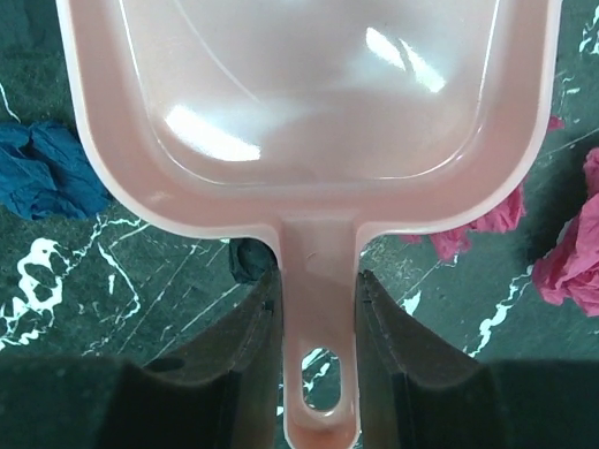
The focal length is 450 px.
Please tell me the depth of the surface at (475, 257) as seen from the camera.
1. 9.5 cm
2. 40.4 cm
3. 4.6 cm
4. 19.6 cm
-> 4
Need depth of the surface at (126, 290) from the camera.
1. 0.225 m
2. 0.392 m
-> 1
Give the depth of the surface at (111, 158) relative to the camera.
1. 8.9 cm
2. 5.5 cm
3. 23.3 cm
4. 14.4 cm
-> 4
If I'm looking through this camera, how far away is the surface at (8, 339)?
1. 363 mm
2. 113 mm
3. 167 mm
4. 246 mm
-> 4
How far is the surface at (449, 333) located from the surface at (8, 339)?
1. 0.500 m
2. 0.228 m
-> 2
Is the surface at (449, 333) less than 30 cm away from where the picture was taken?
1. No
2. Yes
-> 2
